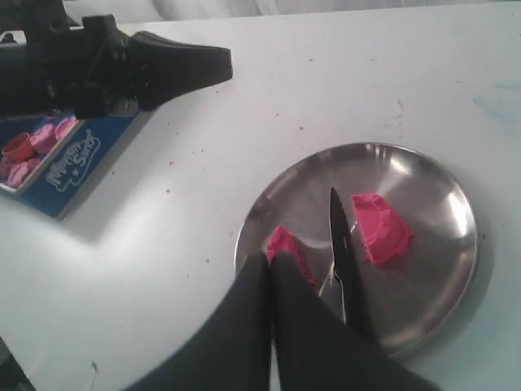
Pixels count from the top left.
**Question:** Find the distance between the blue box at 50,191 and the camera.
**Answer:** approx. 687 mm

**Question:** 20 mm wide hole, the pink dough at 386,234 pass or not
Reply YES or NO.
**Answer:** NO

**Question:** How far from the blue box at 50,191 is the plate at 413,292?
**Answer:** approx. 593 mm

**Question:** depth of the pink dough at 386,234
**Answer:** approx. 405 mm

